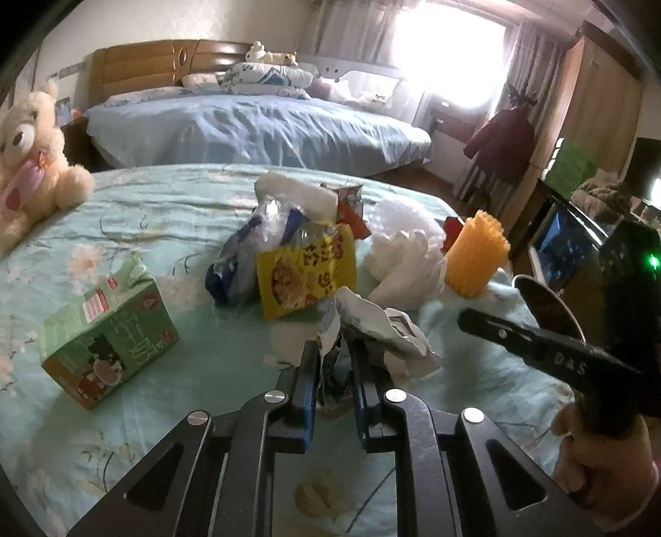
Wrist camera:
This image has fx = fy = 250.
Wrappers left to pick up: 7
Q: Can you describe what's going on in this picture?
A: A gripper reaches toward a pile of wrappers and other litter on a floral bedspread in a bedroom, with another bed and a bright window behind.
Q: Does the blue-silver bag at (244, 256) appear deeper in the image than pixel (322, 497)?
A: Yes
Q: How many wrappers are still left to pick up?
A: 7 wrappers
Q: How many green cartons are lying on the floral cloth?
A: There is one green carton on the floral cloth.
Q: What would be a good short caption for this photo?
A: Tidying up a bedroom with grippers
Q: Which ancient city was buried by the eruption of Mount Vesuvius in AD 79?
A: Pompeii was buried by the eruption of Mount Vesuvius in AD 79.
